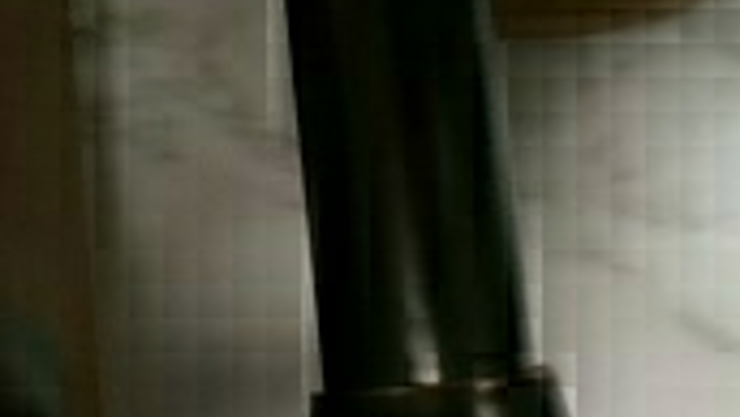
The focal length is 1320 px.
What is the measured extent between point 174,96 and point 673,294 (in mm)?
85

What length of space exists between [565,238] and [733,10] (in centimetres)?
4.4

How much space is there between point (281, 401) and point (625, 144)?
68mm

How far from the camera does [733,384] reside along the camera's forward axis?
8.16 inches

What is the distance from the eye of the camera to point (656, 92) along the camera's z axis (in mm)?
209

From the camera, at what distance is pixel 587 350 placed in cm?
20.9

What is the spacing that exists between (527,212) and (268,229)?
0.135 feet

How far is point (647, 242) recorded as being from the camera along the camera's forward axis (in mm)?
209

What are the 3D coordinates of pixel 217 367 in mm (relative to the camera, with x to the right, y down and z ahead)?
(-24, 25, 214)

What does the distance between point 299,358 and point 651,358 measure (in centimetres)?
5.5

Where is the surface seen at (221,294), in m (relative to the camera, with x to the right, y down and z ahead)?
(-0.024, 0.014, 0.214)

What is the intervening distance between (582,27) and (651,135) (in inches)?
0.79

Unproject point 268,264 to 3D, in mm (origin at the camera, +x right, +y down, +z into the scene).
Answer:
(-16, 9, 214)

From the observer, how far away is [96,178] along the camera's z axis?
0.711 ft

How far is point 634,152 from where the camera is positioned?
0.686 ft

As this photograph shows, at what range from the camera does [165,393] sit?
0.214 m

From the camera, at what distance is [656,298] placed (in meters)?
0.208

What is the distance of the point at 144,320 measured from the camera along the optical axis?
21.5cm
